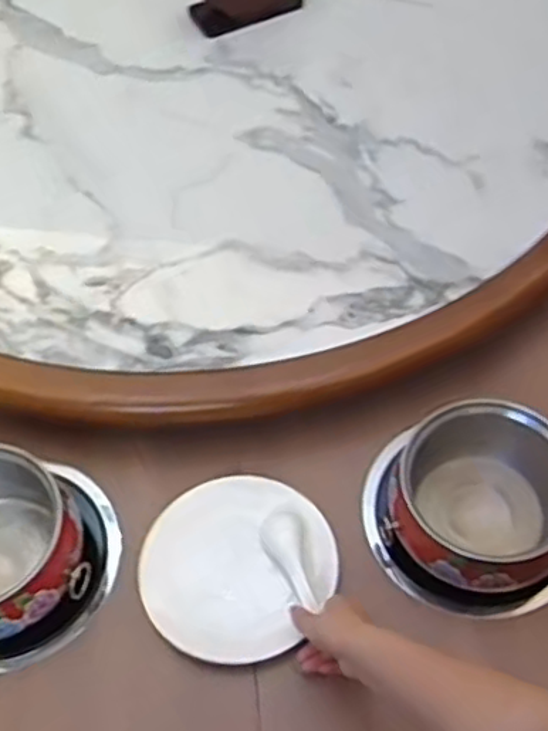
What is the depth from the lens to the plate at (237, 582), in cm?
77.7
